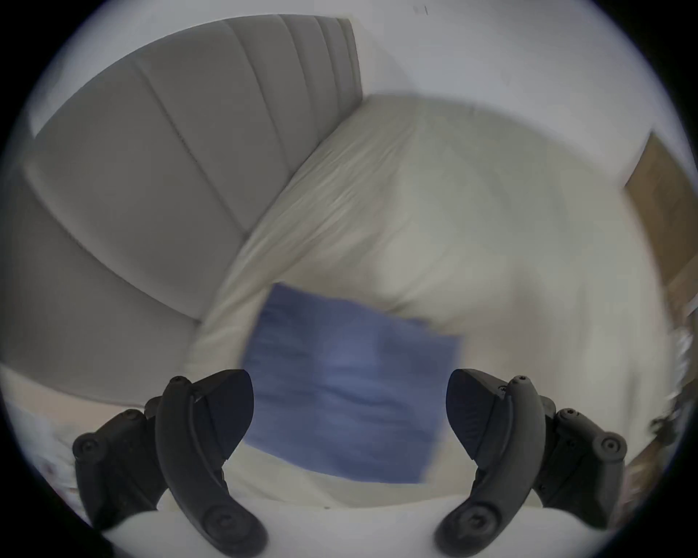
Prompt: Need the farther of point (x=274, y=363) and point (x=441, y=271) from the camera. Answer in JSON.
Response: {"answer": "point (x=441, y=271)"}

Prompt: Can you tell if point (x=330, y=98) is closer to the camera than point (x=524, y=229)? Answer in JSON.
Response: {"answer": false}

Prompt: How far is point (x=473, y=159) from where the picture was taken (centimeters)? Answer in JSON.
Response: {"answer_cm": 35.5}

Prompt: depth from camera for point (x=179, y=249)
Measure in centimeters. Answer in JSON.
Response: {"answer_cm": 19.2}

